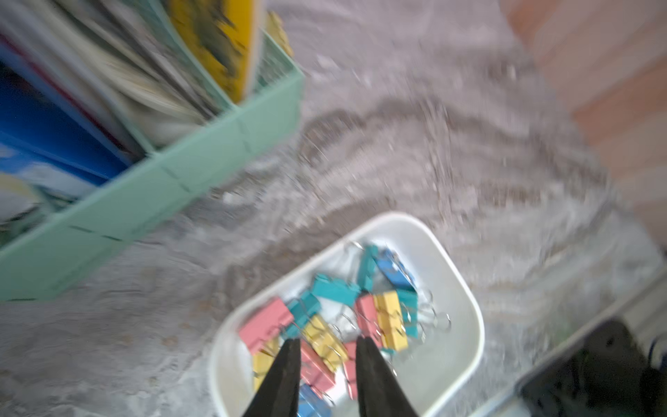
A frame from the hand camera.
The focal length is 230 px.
Is the yellow clip at pixel <387, 306> on the gripper's right or left side? Format: JSON
Answer:
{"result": "right"}
In this picture, how far from the camera is the blue clip at pixel <332, 288>? Answer in metres. Format: JSON
Answer:
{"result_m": 0.257}
To get my fingers lined up with the blue clip at pixel <332, 288>, which way and how far do I move sideways? Answer in metres. Format: JSON Count right as positive.
Answer:
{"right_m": 0.005}
Does the end effector need a leftward or rightward shift to align with the pink binder clip at pixel <272, 319>? Format: JSON
Answer:
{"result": "left"}
How far in front of the end effector tip, along its axis, is the pink binder clip at pixel <272, 319>? Answer in metres. Format: JSON
Answer:
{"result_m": 0.105}
